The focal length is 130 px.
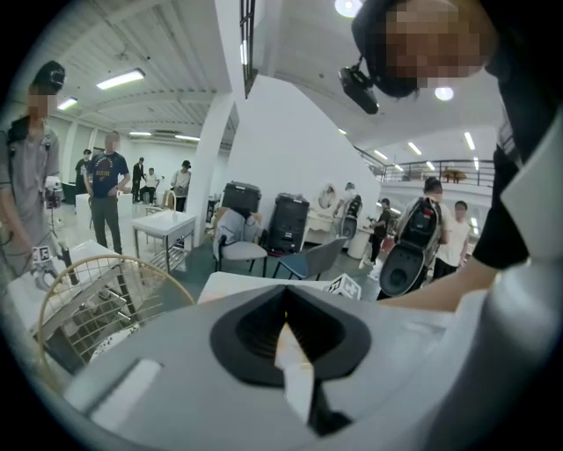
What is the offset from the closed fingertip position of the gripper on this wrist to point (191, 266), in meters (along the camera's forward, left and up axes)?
(1.275, 1.122, -0.528)

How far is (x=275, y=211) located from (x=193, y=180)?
1.306m

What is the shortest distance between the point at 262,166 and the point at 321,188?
1.386m

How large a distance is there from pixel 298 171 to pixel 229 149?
3.243 meters

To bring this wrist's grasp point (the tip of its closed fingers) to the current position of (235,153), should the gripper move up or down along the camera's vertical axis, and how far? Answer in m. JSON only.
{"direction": "up", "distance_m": 1.337}

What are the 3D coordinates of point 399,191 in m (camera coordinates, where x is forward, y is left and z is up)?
(4.088, -4.566, 1.069)

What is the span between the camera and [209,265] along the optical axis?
151.2 cm

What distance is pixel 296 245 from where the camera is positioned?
2213 mm

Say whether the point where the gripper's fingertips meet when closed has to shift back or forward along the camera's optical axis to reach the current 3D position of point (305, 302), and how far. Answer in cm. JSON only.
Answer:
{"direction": "back", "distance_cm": 3.2}

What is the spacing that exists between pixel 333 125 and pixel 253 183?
2.360 m

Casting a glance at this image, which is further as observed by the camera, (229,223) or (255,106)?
(255,106)

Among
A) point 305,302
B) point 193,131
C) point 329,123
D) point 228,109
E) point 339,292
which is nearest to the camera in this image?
point 305,302

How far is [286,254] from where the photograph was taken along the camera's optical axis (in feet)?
7.217

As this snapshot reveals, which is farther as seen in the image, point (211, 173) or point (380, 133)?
point (380, 133)

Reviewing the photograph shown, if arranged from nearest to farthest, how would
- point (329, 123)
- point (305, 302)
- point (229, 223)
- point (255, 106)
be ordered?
point (305, 302), point (229, 223), point (255, 106), point (329, 123)

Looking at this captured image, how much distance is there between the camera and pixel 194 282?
3.833ft

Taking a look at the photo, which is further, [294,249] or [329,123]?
[329,123]

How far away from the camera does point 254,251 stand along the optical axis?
1.235 meters

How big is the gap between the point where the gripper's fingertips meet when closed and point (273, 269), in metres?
1.780

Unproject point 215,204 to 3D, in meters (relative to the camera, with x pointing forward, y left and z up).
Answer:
(3.049, 1.657, 0.354)

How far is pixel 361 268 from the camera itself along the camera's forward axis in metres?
2.509

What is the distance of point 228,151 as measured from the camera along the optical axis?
172.30 inches

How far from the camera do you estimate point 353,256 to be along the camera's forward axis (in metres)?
3.067

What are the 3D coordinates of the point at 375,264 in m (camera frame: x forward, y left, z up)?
(2.785, -2.297, -1.129)

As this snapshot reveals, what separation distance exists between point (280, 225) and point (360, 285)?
5.421 feet

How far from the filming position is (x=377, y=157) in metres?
6.708

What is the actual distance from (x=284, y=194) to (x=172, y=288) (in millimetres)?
1992
